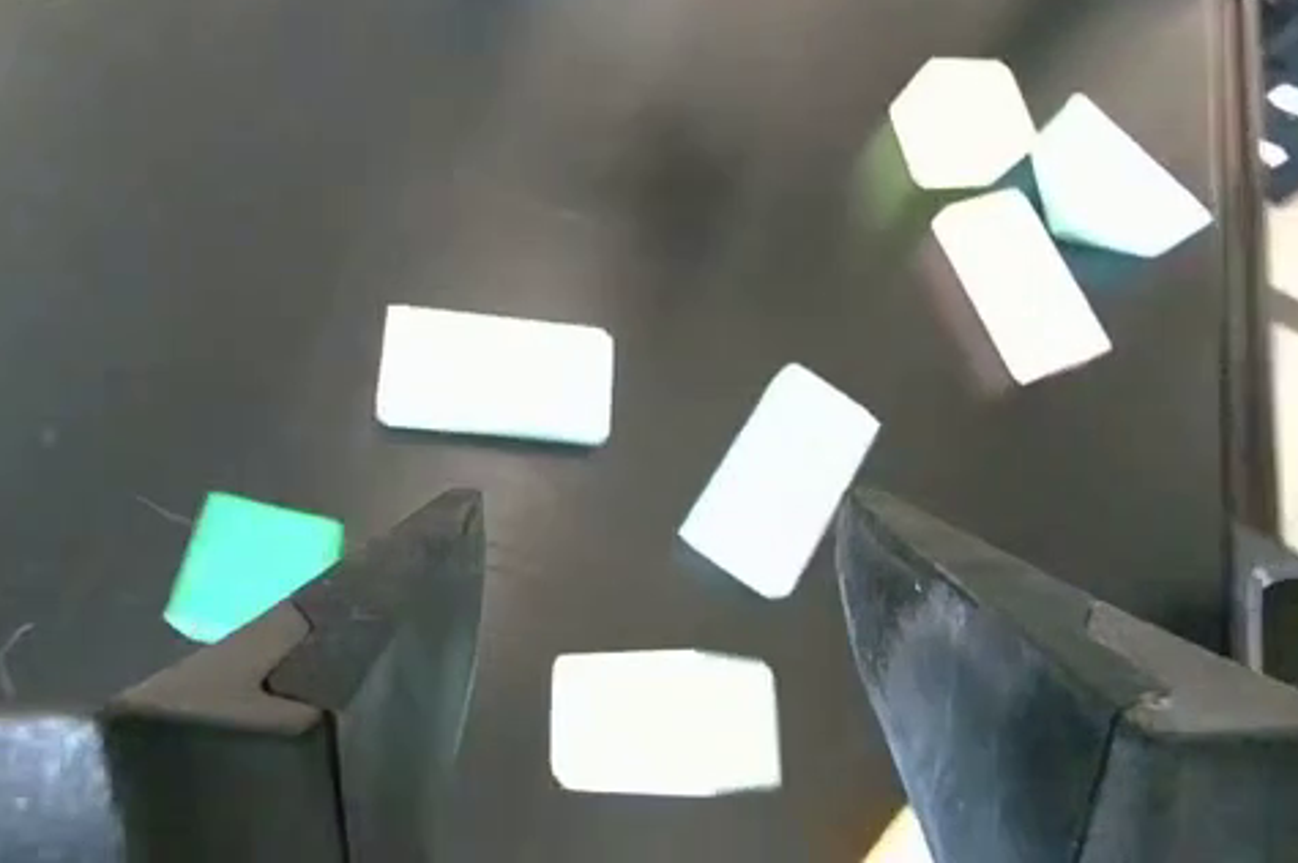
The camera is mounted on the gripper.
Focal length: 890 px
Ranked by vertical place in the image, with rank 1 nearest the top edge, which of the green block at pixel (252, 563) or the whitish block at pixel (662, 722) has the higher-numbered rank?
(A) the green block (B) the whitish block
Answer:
B
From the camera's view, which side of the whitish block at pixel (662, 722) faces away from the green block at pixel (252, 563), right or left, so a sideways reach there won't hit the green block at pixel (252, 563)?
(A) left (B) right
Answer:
B
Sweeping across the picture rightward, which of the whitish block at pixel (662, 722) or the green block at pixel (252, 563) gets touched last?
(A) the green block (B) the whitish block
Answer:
B
